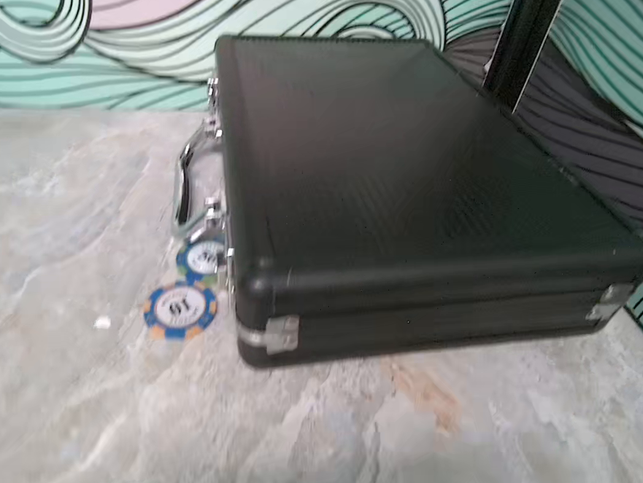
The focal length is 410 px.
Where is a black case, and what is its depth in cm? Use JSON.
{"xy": [413, 231], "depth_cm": 19.5}
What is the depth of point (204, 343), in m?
0.223
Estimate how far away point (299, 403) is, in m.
0.203
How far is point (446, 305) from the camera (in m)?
0.196
